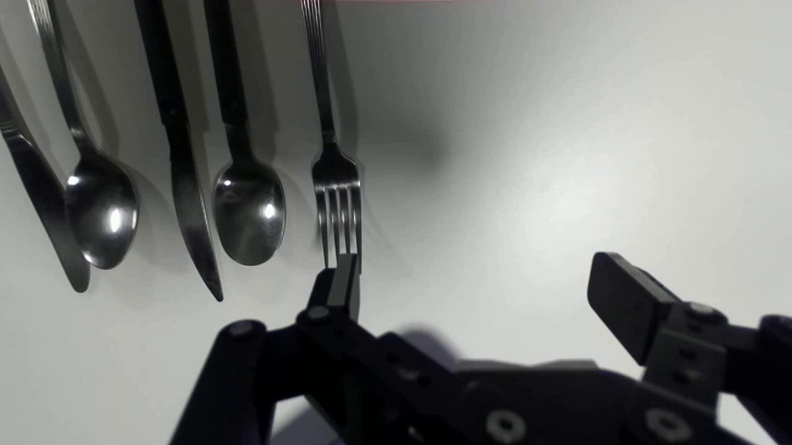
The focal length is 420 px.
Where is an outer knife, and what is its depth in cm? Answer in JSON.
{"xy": [39, 180], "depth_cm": 23.9}
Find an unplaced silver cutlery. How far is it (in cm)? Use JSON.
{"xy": [100, 189], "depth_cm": 23.1}
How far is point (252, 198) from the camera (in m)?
0.233
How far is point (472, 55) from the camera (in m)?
0.226
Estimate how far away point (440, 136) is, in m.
0.239
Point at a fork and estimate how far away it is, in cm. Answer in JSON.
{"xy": [334, 172], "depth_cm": 24.2}
